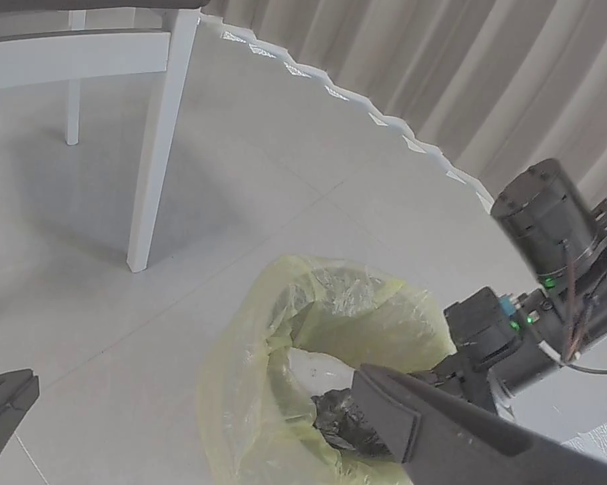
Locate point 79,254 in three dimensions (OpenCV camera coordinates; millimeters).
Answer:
(-361, 28, 485)

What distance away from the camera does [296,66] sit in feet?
4.830

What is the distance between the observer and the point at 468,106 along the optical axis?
127.7 cm

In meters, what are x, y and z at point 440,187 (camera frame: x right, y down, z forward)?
(0.492, -0.183, 1.246)

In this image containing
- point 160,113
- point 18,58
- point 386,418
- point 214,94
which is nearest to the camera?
point 386,418

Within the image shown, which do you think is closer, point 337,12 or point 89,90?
point 89,90

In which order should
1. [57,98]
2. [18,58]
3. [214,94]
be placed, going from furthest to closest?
[214,94] > [57,98] > [18,58]

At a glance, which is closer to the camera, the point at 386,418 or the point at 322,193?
the point at 386,418

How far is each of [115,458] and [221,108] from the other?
0.928 m

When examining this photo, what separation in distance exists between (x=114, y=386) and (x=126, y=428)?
6.1 centimetres

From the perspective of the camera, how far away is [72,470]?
0.316m

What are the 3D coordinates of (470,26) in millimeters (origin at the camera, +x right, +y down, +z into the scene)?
(650, -726, 1101)

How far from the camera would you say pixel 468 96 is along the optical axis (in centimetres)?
125.2

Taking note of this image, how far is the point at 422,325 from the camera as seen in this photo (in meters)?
0.392

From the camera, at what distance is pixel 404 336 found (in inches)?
15.86

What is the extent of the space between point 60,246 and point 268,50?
140.7cm

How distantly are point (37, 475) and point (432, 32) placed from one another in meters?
1.573

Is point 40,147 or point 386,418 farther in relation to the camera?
point 40,147

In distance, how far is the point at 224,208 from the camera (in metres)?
0.708

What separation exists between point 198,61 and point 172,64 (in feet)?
3.343

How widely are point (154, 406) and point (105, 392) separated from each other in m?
0.069

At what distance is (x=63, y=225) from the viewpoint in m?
0.499

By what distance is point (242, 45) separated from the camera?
1.442 metres
